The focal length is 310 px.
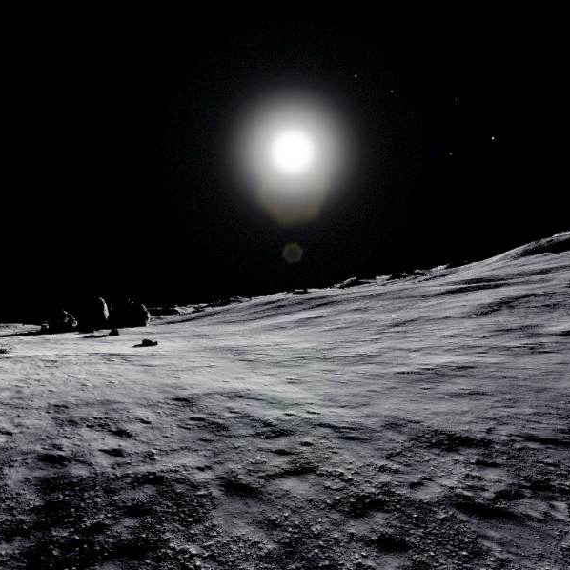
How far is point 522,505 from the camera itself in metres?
6.90

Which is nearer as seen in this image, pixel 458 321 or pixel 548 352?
pixel 548 352

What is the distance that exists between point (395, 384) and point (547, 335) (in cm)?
1341

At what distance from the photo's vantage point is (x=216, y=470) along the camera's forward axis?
9.01m

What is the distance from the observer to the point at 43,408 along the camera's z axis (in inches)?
506

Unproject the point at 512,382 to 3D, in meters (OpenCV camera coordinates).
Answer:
(10.25, 4.44, 13.52)

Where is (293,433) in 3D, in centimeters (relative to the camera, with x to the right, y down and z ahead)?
(30, 530, 1091)

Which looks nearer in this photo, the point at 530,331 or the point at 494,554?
the point at 494,554

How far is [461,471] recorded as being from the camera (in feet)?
27.1

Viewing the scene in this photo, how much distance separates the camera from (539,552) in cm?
583

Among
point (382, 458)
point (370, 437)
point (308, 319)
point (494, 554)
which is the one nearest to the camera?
point (494, 554)

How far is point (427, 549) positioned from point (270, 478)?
13.3ft

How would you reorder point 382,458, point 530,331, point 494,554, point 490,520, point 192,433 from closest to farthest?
point 494,554 → point 490,520 → point 382,458 → point 192,433 → point 530,331

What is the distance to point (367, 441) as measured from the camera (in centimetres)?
1010

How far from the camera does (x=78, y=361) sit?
22.2 meters

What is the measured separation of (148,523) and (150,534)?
0.33 meters

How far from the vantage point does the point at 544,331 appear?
21.5m

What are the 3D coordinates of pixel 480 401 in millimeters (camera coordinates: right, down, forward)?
(7907, 4744, 12145)

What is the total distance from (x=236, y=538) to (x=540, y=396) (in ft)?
40.8

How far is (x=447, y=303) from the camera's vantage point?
140ft

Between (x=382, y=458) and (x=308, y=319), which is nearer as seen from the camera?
(x=382, y=458)

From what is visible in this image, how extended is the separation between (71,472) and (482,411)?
13741mm

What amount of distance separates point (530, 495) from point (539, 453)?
2.03 metres
